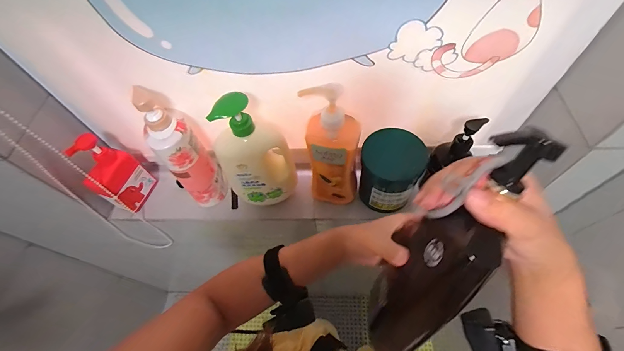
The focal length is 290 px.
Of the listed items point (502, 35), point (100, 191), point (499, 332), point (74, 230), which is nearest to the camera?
point (499, 332)

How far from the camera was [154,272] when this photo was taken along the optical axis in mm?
1334

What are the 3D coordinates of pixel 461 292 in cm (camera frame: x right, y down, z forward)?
(12.3, 9.6, 24.0)

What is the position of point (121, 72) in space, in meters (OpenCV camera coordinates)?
(-0.389, -0.212, 0.597)

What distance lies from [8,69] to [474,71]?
2.634 ft

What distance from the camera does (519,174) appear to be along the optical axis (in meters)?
0.219

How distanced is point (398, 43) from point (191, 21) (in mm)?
264

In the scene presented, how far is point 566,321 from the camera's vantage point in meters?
0.252

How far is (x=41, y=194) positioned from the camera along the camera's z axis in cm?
77.0

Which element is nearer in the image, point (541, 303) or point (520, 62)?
point (541, 303)

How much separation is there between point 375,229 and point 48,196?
0.910 m

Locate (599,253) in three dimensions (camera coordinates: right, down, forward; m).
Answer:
(0.453, 0.123, 0.460)

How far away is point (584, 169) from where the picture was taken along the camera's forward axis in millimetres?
477

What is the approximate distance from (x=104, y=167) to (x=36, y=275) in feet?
2.353

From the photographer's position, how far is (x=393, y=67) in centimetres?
42.5

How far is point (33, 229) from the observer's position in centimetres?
85.9

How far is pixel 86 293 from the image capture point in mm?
1148

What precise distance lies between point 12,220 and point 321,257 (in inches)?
36.58

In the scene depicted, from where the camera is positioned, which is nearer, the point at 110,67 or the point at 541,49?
the point at 541,49

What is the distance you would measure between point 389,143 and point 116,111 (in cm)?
63.7

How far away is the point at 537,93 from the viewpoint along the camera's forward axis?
1.459 ft

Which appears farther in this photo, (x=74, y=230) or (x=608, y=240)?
(x=74, y=230)

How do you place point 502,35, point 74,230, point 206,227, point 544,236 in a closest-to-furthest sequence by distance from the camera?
1. point 544,236
2. point 502,35
3. point 74,230
4. point 206,227
